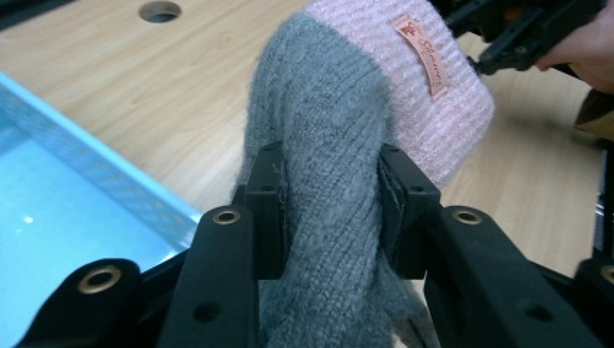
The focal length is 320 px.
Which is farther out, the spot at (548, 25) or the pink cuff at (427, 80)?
the spot at (548, 25)
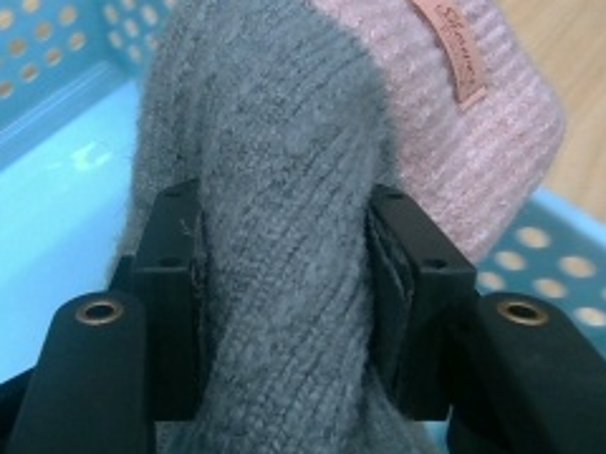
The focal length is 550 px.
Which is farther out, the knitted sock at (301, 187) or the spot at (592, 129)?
the spot at (592, 129)
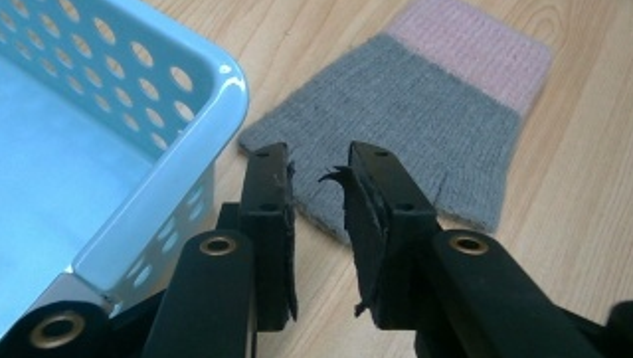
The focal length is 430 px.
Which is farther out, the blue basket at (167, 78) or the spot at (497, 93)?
the spot at (497, 93)
